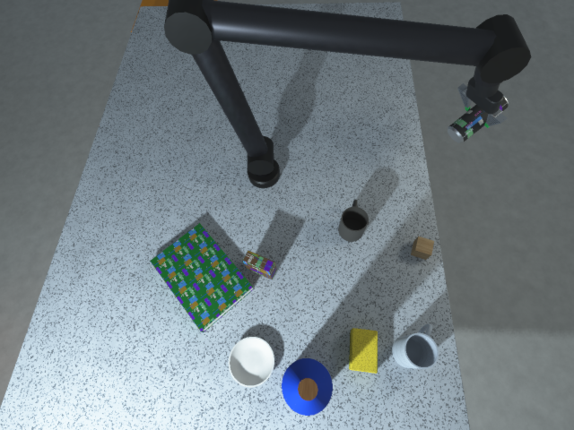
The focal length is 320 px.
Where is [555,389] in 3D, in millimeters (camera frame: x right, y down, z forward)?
(1266, 822, 1528)

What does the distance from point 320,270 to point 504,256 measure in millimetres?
1449

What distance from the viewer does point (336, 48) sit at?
0.56 metres

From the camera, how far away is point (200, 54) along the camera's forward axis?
578mm

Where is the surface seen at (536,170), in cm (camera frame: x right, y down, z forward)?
(155.1, -27.6, 201.3)

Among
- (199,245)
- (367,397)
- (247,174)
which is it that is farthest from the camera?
(247,174)

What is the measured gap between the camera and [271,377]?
77.5 cm

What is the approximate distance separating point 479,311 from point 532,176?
0.95 metres

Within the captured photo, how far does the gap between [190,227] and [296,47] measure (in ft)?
1.93

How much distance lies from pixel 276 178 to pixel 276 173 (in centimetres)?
1.6

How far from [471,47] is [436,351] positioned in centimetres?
59.3

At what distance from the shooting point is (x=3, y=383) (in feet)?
5.38

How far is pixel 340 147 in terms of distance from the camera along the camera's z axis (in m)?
1.04

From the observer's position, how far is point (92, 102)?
7.891 feet

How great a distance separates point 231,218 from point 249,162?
0.595 ft

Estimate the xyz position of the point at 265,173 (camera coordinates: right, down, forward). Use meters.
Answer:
(-0.063, -0.119, 0.924)

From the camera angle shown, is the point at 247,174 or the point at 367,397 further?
the point at 247,174

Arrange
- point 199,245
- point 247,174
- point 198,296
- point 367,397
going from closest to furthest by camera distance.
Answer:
point 367,397
point 198,296
point 199,245
point 247,174

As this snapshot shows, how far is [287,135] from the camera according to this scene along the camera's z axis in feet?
3.51

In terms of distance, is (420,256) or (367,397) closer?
(367,397)

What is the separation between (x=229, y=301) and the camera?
0.83m

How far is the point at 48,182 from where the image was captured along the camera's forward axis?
83.84 inches
